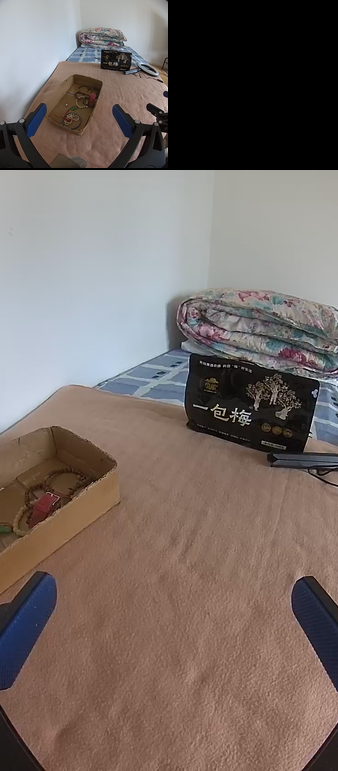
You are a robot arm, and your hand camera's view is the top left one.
more distant: the green pendant at (73, 108) or the pink blanket at (123, 93) - The pink blanket
the point at (100, 140) or the loose pearl at (66, 105) farther away - The loose pearl at (66, 105)
depth to the open-topped cardboard box at (57, 94) - 335 mm
estimated depth of the red watch strap at (92, 99) - 299 mm
range the loose pearl at (66, 105) to the red watch strap at (92, 99) - 115 mm
